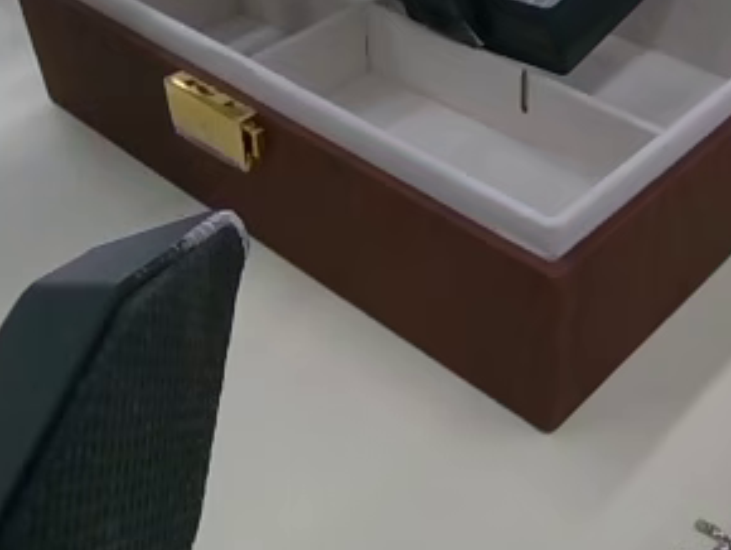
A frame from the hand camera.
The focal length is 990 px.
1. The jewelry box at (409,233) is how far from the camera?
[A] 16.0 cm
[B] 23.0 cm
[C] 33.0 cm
[B] 23.0 cm
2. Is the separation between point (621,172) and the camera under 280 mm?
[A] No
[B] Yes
[B] Yes
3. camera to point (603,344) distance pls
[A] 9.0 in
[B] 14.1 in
[A] 9.0 in
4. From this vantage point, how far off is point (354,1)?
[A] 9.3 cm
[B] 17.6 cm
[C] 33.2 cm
[C] 33.2 cm
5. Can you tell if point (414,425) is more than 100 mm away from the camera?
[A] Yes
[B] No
[A] Yes
